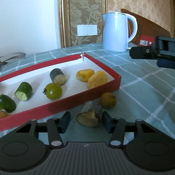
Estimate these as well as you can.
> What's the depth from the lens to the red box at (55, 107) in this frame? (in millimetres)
160 millimetres
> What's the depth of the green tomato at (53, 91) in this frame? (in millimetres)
185 millimetres
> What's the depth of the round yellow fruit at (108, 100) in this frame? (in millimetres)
171 millimetres
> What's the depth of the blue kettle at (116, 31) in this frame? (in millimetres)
459 millimetres
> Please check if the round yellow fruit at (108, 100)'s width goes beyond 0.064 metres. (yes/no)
No
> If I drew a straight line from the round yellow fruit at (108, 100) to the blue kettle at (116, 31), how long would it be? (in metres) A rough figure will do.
0.46 metres
